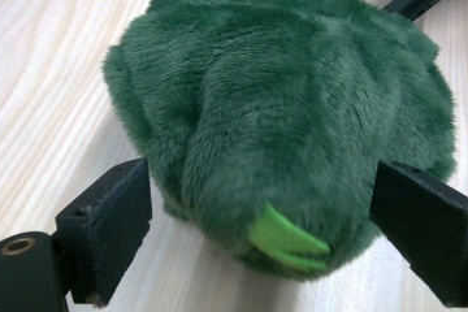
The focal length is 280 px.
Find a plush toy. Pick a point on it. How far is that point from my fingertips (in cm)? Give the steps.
Where the fingertips would meet: at (262, 172), depth ≈ 11.2 cm
Plush toy: at (273, 92), depth ≈ 9.9 cm
Forward = object depth − fingertip depth = 9.9 − 11.2 = -1.3 cm
Right of the fingertips ≈ 0.3 cm
Down from the fingertips ≈ -2.9 cm
Distance = √(forward² + right² + down²) = √((-1.3)² + 0.3² + (-2.9)²) = 3.2 cm
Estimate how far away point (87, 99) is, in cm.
17.6
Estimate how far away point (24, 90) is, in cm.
17.7
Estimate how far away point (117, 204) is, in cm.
7.5
